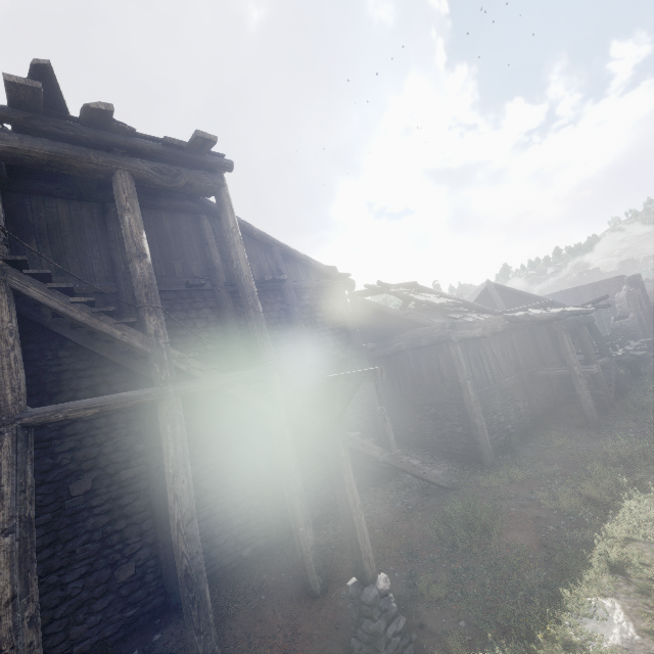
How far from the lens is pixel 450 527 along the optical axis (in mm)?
8633

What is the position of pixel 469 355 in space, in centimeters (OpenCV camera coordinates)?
(587, 116, 1348)

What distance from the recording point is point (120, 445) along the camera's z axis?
297 inches

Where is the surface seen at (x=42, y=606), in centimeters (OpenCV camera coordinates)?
(-537, 528, 618)

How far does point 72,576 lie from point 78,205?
8323mm

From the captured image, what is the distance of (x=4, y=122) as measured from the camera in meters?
5.91

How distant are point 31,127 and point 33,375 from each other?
16.1 ft

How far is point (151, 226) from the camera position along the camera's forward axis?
364 inches

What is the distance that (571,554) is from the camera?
677cm

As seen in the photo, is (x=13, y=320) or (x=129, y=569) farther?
(x=129, y=569)

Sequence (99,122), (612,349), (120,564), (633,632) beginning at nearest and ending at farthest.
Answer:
(633,632) < (99,122) < (120,564) < (612,349)

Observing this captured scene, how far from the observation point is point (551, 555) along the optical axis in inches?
275

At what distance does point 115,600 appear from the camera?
6.82 m

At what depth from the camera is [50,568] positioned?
20.9ft

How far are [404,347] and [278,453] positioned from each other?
8712 millimetres

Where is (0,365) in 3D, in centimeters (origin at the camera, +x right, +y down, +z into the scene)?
(-507, 60, 508)

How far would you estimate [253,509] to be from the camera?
898cm

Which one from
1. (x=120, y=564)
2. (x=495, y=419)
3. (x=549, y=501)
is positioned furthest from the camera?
(x=495, y=419)

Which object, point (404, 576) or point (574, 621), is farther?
point (404, 576)

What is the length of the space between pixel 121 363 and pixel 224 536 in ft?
16.8

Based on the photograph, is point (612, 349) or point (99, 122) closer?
point (99, 122)

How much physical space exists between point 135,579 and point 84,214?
869cm

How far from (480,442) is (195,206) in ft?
41.6
